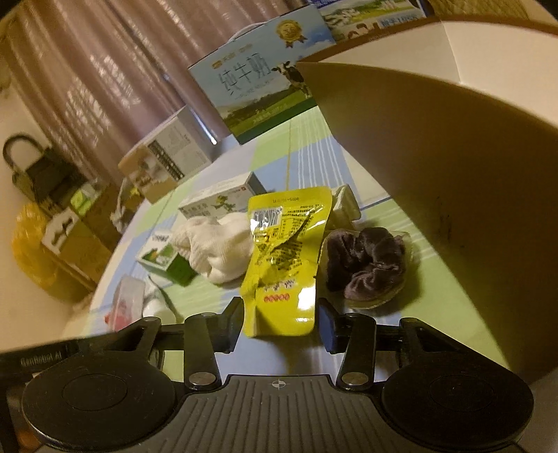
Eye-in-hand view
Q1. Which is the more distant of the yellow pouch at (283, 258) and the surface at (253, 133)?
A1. The surface at (253, 133)

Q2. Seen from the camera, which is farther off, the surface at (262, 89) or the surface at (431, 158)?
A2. The surface at (262, 89)

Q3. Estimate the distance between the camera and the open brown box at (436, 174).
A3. About 0.099 meters

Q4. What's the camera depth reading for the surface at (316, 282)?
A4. About 0.150 meters

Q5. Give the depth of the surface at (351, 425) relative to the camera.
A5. About 0.042 meters

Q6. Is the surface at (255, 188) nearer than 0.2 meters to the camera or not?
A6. No

